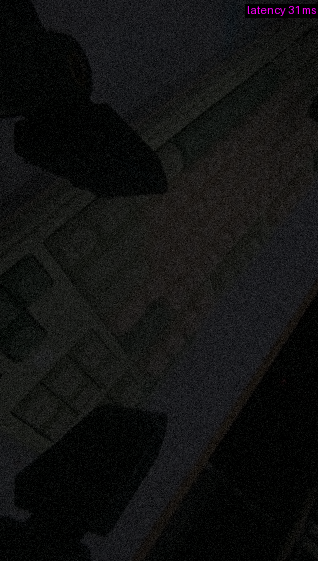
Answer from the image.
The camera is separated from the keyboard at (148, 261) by 19 centimeters.
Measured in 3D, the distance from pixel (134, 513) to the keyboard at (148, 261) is 30 centimeters.
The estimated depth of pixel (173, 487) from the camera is 38 centimeters.
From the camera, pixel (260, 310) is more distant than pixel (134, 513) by 7 centimeters.
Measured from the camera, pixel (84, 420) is 9 centimeters away.
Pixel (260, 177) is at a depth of 24 centimeters.
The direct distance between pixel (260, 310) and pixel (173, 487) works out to 24 centimeters.
